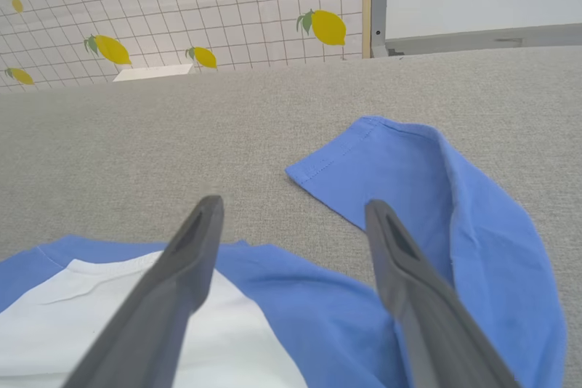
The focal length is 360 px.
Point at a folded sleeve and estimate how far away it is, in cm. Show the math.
Pixel: (469, 205)
Edge pixels: (343, 133), (565, 344)
Apparent span = √((565 - 343)² + (344 - 133)²) = 306 px
Physical span ≈ 19.8 cm
Distance = focal length × physical span / apparent span = 360 × 19.8 / 306 = 23.3 cm
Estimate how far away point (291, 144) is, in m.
0.31
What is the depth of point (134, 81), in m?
0.47
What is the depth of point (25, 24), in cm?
94.0
